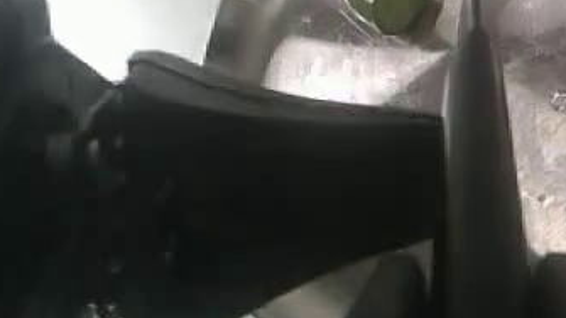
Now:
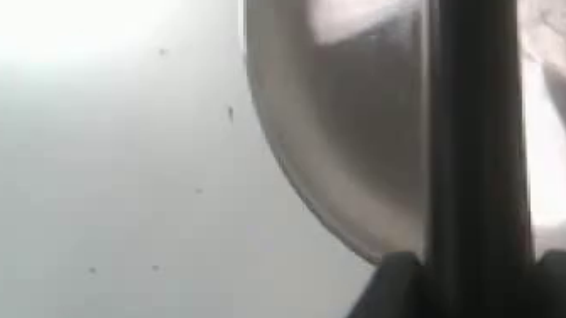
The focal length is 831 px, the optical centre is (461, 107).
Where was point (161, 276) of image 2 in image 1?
out of view
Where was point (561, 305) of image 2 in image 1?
on the gripper
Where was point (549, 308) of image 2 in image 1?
on the gripper
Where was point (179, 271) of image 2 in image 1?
out of view
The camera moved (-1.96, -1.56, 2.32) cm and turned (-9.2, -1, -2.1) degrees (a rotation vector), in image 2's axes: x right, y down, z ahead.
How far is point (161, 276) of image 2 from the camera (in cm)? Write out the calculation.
In image 1: out of view, so can't triangulate
Depth: about 37.2 cm
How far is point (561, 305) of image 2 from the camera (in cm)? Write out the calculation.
In image 1: it moves with the camera, so can't triangulate
Depth: about 10.3 cm
